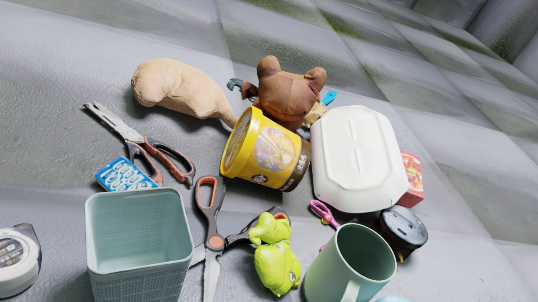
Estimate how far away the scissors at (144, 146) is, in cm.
58.5
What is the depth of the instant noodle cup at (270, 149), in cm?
62.0
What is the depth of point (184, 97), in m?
0.662
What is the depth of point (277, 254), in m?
0.479
